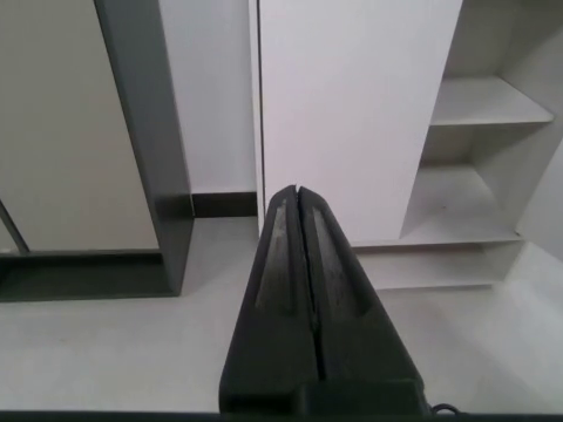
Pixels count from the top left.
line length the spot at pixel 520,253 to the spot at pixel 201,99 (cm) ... 62
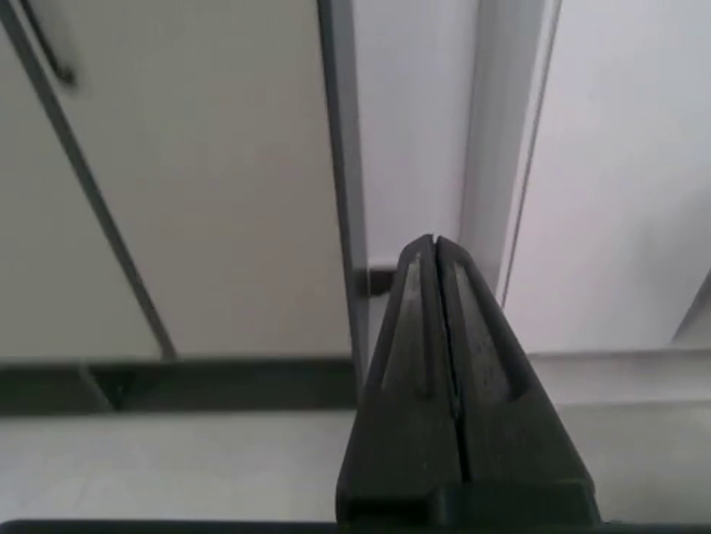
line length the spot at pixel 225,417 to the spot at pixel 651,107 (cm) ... 61
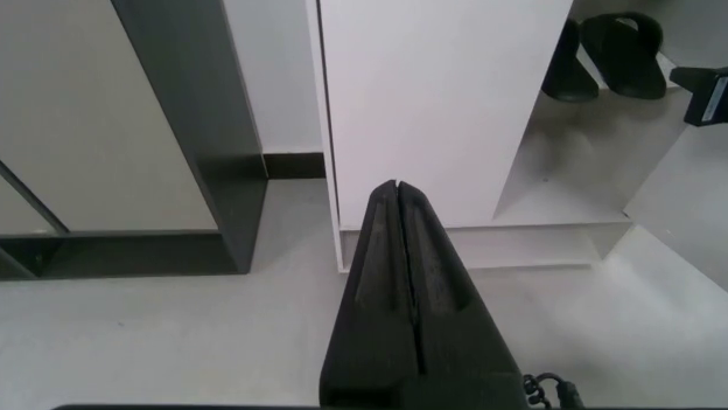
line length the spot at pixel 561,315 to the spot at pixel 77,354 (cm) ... 73
